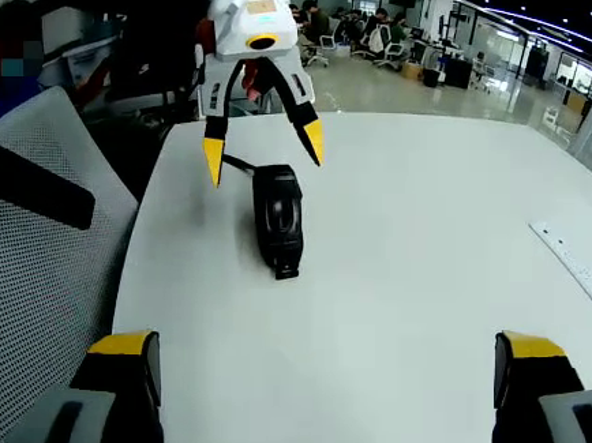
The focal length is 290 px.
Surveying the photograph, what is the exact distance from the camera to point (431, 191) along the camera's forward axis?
415mm

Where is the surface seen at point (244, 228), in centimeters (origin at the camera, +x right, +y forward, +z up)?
(-6.1, 34.2, -0.8)

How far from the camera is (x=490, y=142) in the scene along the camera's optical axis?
0.60 m

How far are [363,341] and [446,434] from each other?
0.381ft

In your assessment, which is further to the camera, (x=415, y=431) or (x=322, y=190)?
(x=322, y=190)

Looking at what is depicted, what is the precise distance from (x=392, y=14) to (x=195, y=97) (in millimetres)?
5859

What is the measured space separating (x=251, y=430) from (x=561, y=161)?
97.4cm

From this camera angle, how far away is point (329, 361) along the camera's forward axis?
0.731 ft

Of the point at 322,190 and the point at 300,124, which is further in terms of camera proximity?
the point at 322,190

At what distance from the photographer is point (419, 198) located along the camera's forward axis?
1.311ft

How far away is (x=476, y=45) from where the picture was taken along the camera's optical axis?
13.742 ft

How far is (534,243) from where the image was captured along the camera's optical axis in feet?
1.07

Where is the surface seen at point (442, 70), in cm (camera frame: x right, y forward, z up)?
(248.2, 399.8, 257.8)

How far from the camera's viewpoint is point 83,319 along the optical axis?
0.23 metres

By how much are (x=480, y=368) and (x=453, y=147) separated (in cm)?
48.7

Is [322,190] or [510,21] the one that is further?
[510,21]

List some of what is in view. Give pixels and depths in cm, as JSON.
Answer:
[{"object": "tape measure", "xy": [277, 216], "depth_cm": 26.6}]

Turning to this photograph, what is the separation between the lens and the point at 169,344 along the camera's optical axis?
22.6 centimetres
